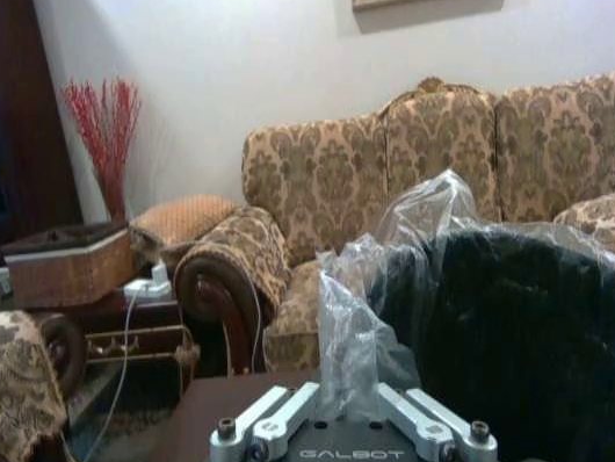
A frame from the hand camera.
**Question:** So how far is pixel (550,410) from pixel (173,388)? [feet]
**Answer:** 5.4ft.

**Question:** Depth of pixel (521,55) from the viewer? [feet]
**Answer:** 6.6ft.

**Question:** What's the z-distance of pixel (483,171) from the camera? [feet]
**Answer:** 5.9ft.

